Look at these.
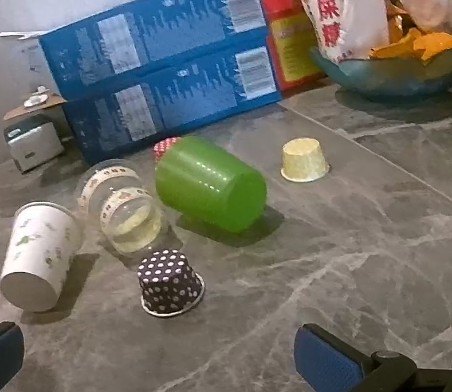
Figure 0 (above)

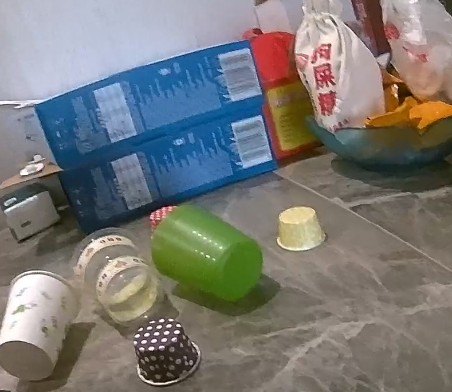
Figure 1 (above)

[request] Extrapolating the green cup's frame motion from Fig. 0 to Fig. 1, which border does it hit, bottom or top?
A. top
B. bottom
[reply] B
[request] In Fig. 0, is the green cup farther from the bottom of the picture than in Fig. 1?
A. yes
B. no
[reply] A
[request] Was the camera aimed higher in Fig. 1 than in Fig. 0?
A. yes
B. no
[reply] A
